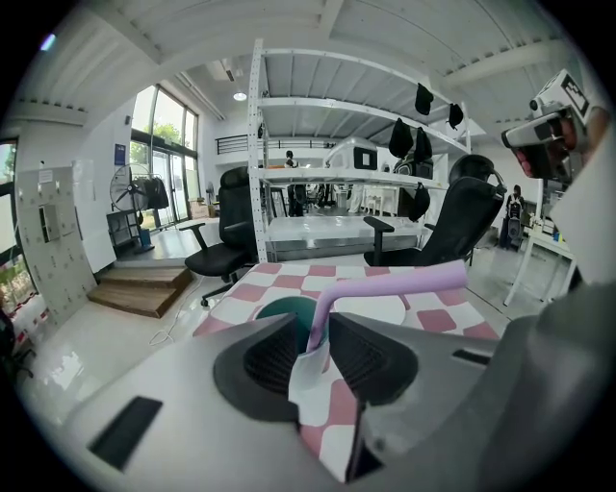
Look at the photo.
Along the camera's viewing axis, the surface at column 219, row 256 is 99.2 centimetres out.
The camera is separated from the surface at column 182, row 170 by 355.1 centimetres.
From the lens, the surface at column 371, row 234 is about 94.4 centimetres away.
Between the surface at column 386, row 304 and the surface at column 327, row 135, the one closer to the camera is the surface at column 386, row 304.
The distance from the camera to the surface at column 296, row 218 is 130.7 centimetres.
The distance from the camera to the surface at column 237, row 240 is 118.8 centimetres.
The Euclidean distance from the surface at column 182, row 170 to the surface at column 371, row 234 measures 579.8 centimetres.
